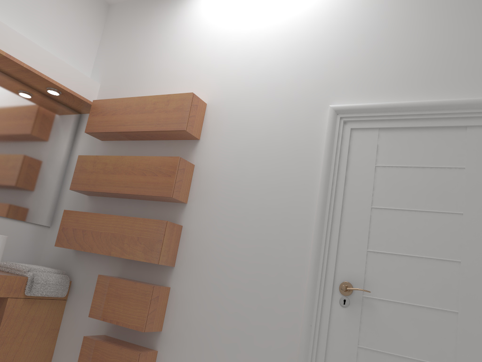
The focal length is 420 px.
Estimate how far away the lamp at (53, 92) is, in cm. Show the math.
Edges: (46, 89), (61, 93)
Physical size ≈ 10.4 cm
Size in the image = √((61 - 46)² + (93 - 89)²) = 16 px
Depth = focal length × physical size / size in the image = 420 × 10.4 / 16 = 273.0 cm
